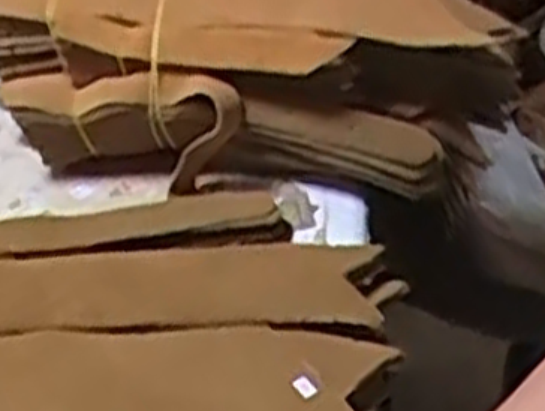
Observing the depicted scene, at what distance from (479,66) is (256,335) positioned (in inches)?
6.17

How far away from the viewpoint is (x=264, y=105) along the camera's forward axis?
0.50 meters

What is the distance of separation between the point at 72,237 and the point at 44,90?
85 mm

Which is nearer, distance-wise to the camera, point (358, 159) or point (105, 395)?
point (105, 395)

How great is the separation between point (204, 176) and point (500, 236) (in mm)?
272

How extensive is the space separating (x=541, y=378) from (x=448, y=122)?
140 mm

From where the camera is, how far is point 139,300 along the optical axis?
0.45 m

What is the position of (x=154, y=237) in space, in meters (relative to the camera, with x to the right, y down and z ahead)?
(-0.048, 0.013, 0.468)

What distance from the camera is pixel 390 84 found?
49.9 centimetres

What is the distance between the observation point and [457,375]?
2.585 feet

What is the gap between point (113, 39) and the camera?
50.0 centimetres

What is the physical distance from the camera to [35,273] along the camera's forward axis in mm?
461

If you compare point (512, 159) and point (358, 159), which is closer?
point (358, 159)

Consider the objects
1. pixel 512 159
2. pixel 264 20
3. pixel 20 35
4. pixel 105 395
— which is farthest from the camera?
pixel 512 159

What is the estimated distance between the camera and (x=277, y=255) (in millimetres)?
458

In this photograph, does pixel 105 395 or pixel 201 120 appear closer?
pixel 105 395

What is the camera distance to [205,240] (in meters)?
0.47

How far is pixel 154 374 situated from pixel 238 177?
0.14 metres

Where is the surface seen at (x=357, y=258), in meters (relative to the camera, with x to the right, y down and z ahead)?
(0.034, 0.021, 0.459)

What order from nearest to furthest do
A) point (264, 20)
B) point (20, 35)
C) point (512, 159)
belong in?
point (264, 20), point (20, 35), point (512, 159)

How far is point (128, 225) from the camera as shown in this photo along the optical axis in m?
0.48

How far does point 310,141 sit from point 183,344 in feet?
0.38

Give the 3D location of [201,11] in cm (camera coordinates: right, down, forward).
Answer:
(-3.1, -8.4, 50.1)
